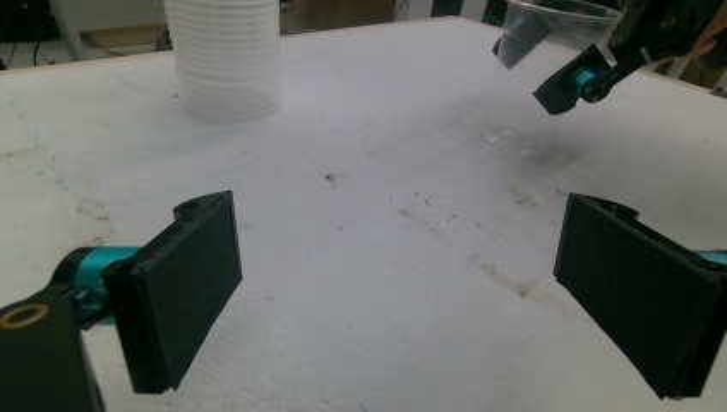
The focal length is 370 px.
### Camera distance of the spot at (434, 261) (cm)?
17.9 centimetres.

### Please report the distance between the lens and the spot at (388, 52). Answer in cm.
43.1 centimetres.

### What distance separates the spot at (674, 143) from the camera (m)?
0.319 metres.

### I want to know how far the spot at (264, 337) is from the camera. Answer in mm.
139 millimetres.

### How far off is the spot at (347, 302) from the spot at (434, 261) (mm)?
49 millimetres.

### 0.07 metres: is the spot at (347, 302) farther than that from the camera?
Yes.

